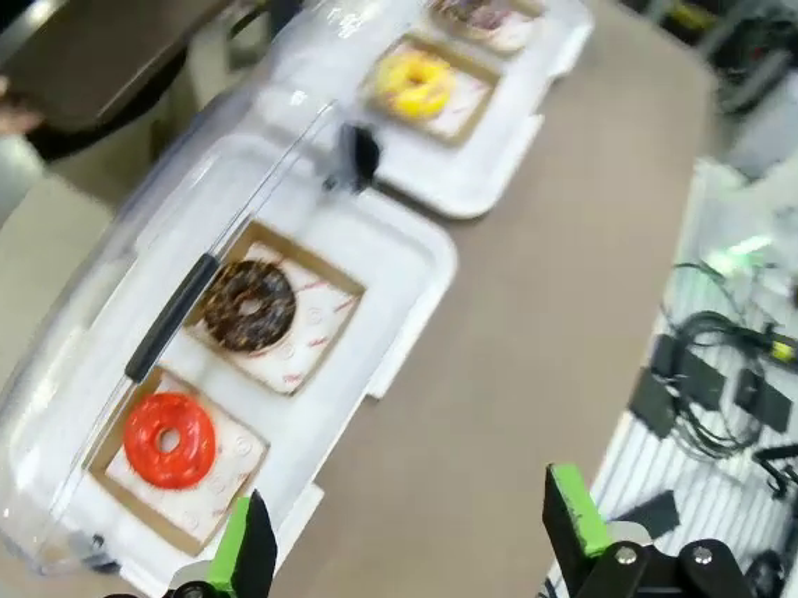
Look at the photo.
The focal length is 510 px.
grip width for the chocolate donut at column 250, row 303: 89 millimetres
